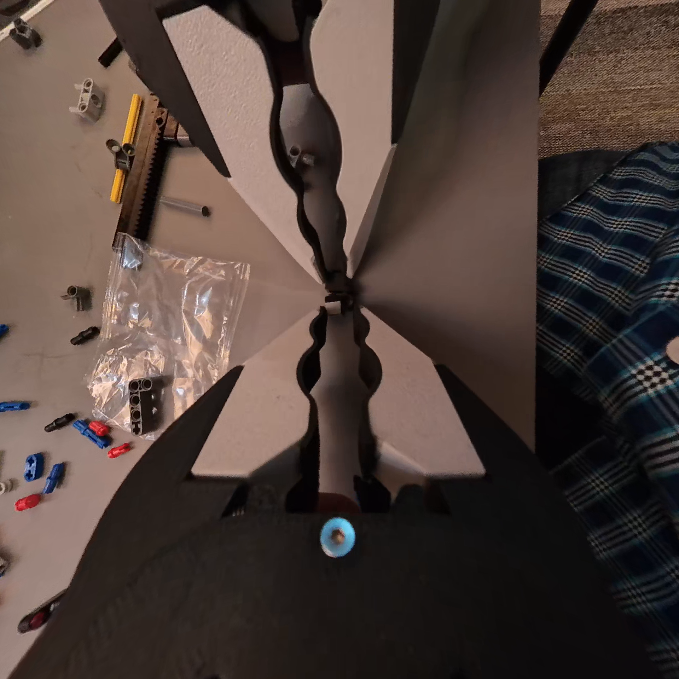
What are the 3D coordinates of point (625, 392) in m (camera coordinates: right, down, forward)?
(0.099, 0.018, 0.099)

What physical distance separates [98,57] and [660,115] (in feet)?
4.244

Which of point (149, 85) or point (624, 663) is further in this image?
point (149, 85)

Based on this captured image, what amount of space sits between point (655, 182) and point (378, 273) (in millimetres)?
179

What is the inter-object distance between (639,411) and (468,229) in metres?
0.104

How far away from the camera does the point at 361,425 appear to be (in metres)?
0.075

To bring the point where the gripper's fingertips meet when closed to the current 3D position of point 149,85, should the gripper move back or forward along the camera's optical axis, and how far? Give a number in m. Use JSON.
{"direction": "back", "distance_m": 0.064}

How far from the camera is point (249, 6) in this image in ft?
0.299

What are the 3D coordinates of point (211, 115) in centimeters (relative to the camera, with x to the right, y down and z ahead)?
(-4.2, -7.4, 9.4)

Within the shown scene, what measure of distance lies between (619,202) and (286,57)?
0.205m

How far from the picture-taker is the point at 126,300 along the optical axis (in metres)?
0.170

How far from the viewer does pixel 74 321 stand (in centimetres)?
17.9

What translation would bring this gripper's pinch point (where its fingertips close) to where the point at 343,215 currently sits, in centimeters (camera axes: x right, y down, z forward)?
(0.2, -3.8, -2.7)

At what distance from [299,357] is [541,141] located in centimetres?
112.7

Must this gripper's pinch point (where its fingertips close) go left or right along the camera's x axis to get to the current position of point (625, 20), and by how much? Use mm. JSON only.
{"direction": "right", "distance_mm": 834}

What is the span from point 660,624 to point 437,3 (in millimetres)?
252

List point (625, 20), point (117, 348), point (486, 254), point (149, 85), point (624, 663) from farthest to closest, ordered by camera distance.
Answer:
point (625, 20), point (117, 348), point (486, 254), point (149, 85), point (624, 663)

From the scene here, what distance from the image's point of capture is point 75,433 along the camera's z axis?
17.2 centimetres

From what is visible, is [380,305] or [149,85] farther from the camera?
[380,305]

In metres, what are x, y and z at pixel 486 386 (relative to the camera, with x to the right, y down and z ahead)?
(0.073, 0.023, 0.142)

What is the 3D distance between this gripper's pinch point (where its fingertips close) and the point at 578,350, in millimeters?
138

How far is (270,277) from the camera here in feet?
0.536

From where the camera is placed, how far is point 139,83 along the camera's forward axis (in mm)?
188

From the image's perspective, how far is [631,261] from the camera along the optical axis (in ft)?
0.521

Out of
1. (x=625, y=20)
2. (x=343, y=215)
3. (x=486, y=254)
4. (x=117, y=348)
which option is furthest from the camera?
(x=625, y=20)

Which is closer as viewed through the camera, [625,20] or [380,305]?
[380,305]

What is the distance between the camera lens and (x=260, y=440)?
7.0cm
